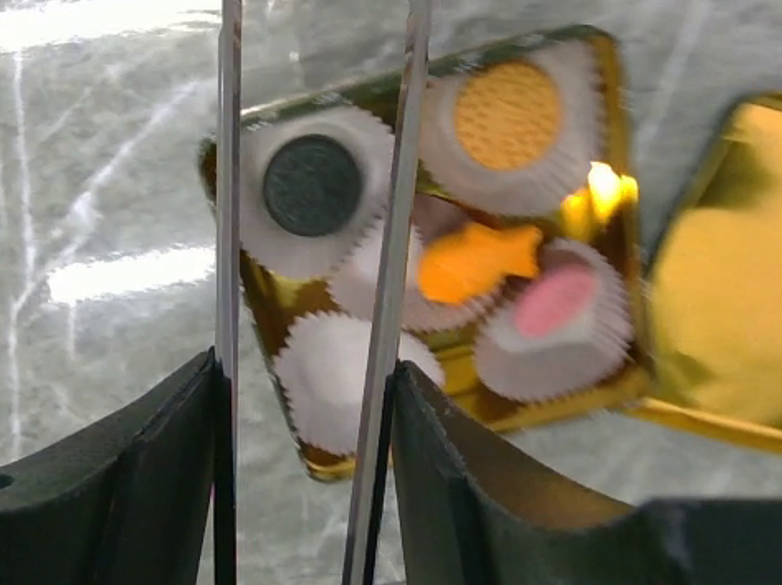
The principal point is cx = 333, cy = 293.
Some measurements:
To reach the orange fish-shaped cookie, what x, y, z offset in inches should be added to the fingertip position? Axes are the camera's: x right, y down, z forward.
(2.6, -1.2, 5.6)
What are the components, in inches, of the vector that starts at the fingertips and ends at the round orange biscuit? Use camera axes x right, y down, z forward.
(3.2, -3.8, 5.3)
